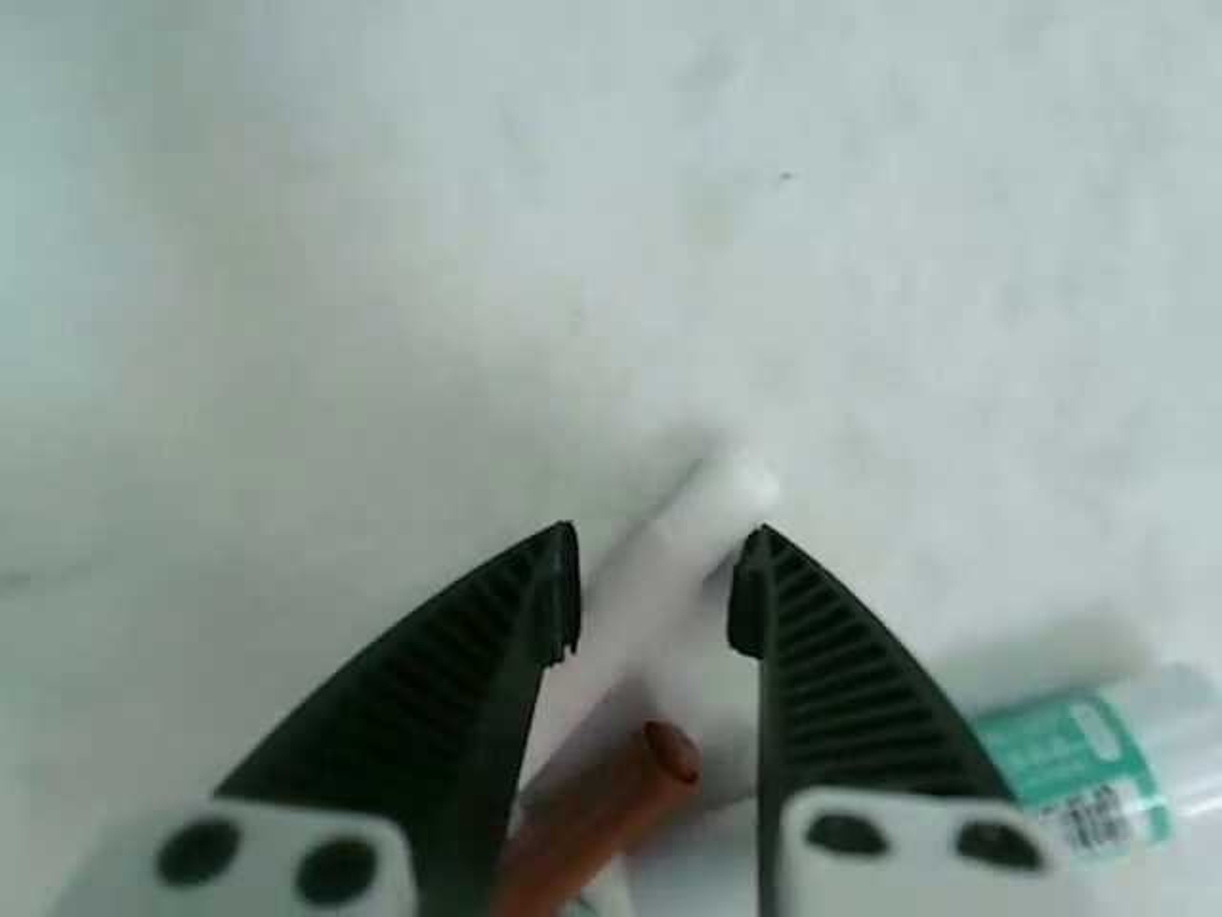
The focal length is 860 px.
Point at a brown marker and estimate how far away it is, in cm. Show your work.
Position in the image: (602, 812)
Endpoints: (556, 787), (613, 856)
Span in pixels = √((613 - 556)² + (856 - 787)²) = 89 px
Real span ≈ 1.6 cm
Depth = focal length × real span / span in pixels = 860 × 1.6 / 89 = 15.5 cm
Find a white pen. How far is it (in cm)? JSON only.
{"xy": [697, 512], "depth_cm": 15.0}
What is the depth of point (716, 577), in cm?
15.5
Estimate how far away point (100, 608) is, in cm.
16.1
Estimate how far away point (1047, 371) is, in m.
0.146
